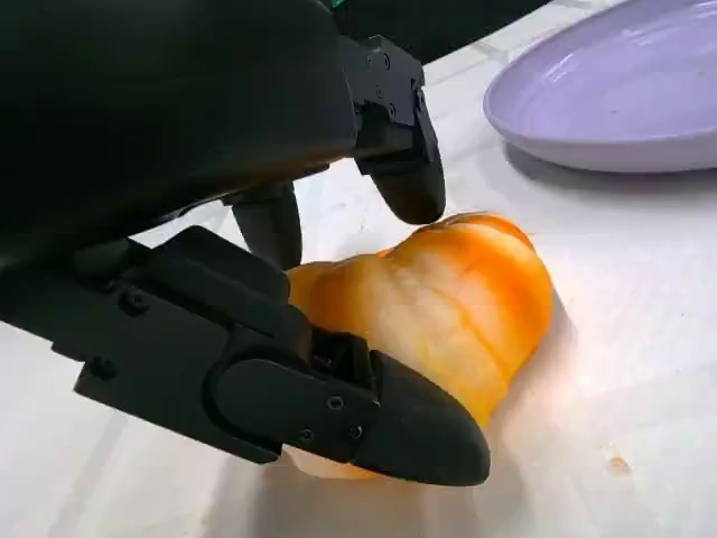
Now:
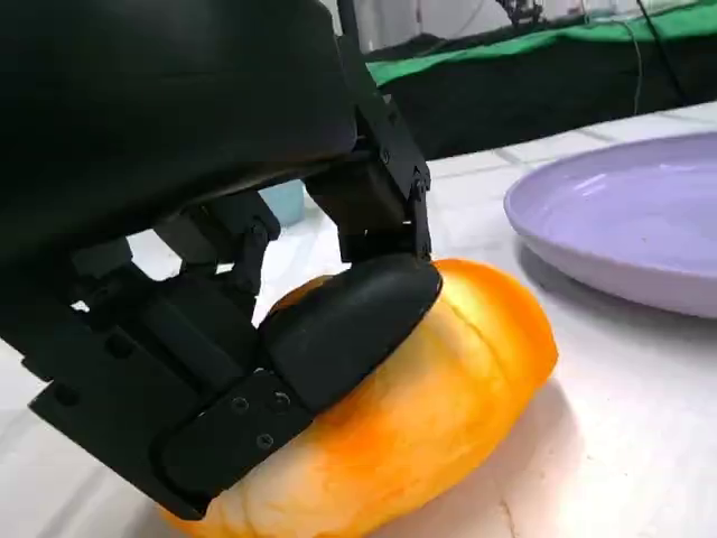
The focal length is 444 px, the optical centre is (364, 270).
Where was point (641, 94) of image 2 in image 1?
out of view
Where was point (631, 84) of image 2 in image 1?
out of view
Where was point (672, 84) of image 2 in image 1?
out of view
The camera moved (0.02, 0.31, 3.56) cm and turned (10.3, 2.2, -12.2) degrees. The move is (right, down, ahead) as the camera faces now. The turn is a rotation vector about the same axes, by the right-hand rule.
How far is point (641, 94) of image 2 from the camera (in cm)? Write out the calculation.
Same point in image 1: out of view, so can't triangulate
Estimated depth ~ 69.6 cm
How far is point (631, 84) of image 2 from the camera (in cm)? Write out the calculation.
Same point in image 1: out of view, so can't triangulate
Estimated depth ~ 69.0 cm
